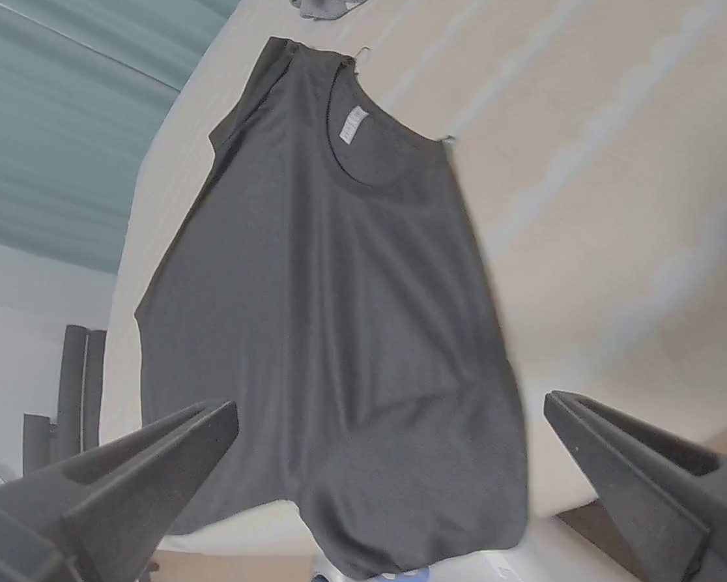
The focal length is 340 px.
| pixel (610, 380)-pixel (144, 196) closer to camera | pixel (610, 380) |
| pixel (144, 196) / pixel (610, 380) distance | 125.6 cm |
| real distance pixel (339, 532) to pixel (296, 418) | 8.2 cm |
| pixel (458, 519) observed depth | 15.0 cm |
